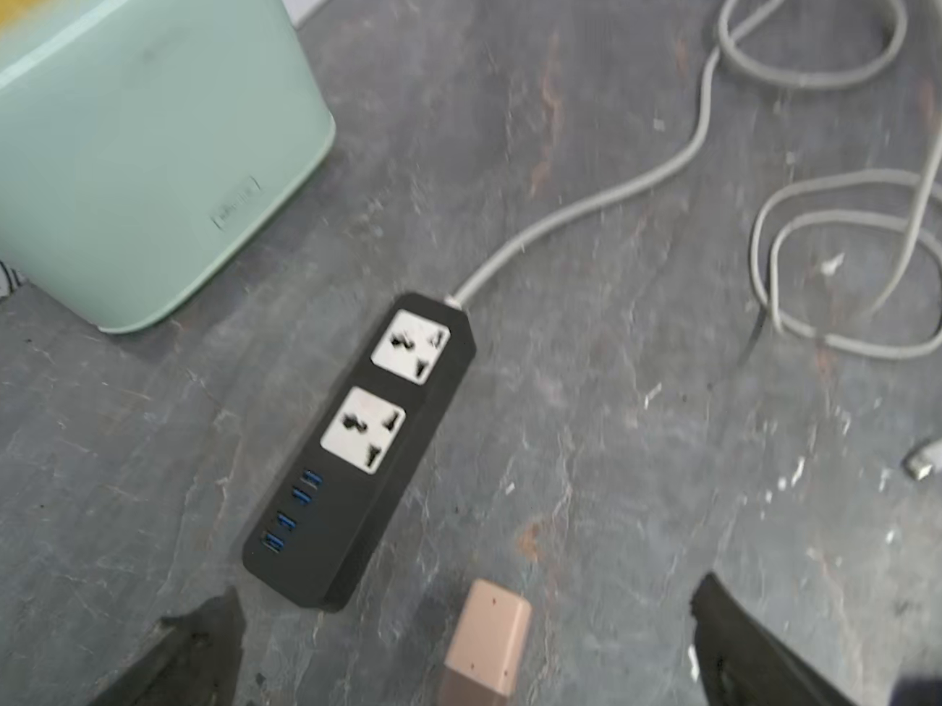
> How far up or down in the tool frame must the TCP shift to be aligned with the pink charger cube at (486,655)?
down by 10 cm
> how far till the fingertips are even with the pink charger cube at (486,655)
5 cm
